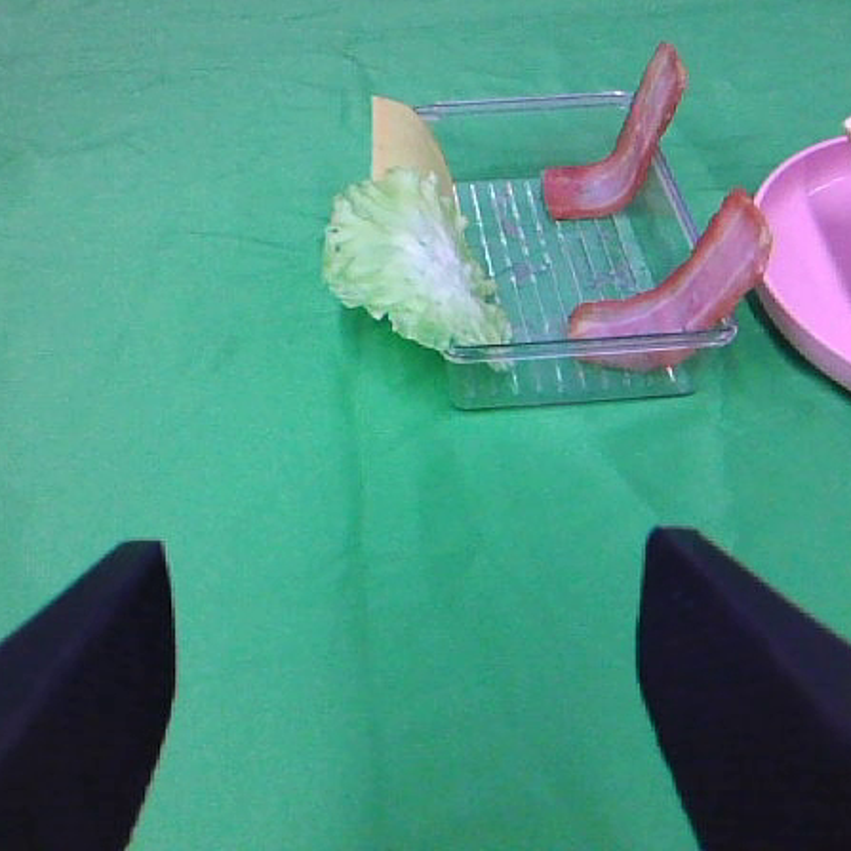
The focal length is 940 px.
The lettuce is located 326 mm from the end effector's fingertips.
